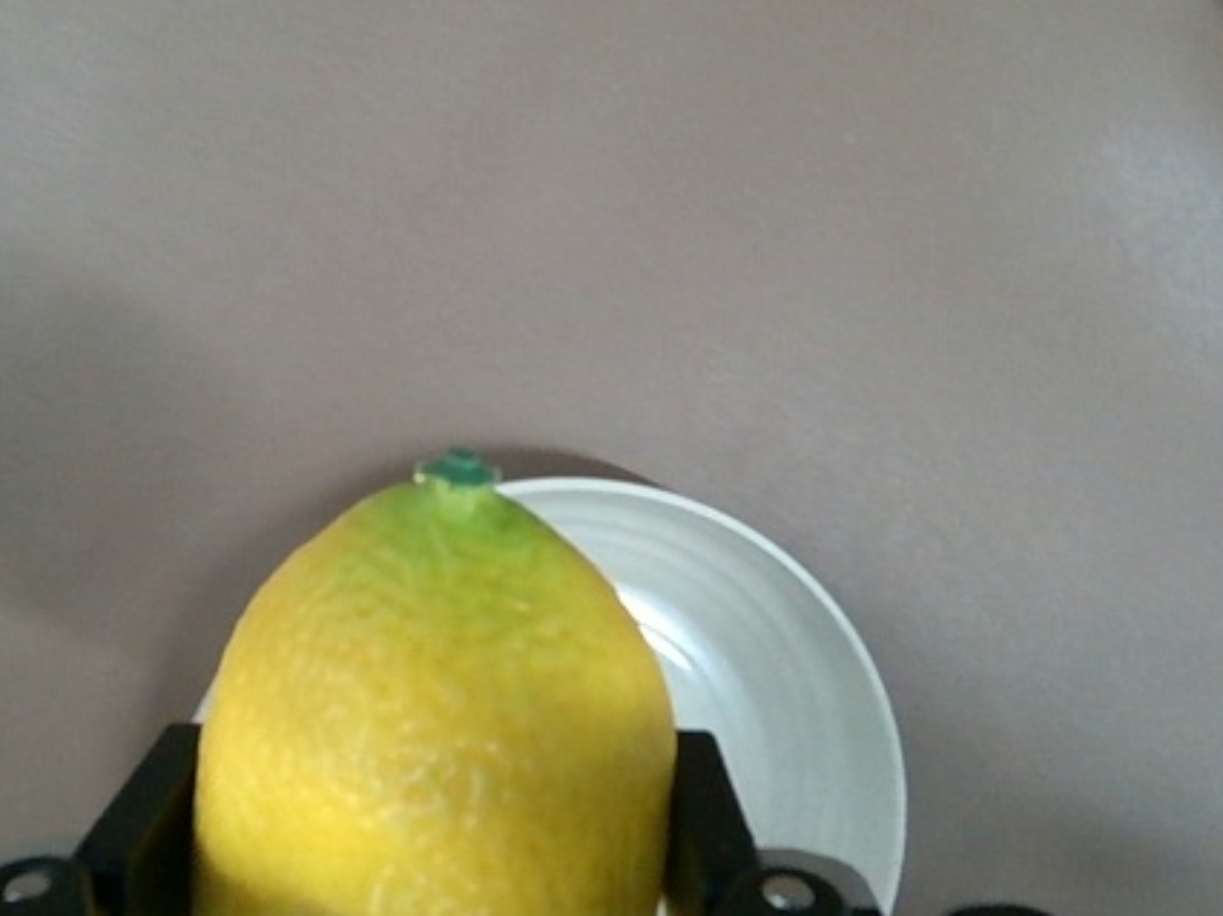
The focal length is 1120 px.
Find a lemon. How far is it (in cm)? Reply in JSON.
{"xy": [432, 796], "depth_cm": 12.2}
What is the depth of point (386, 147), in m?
0.292
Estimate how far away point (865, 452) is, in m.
0.322
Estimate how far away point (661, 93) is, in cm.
30.4
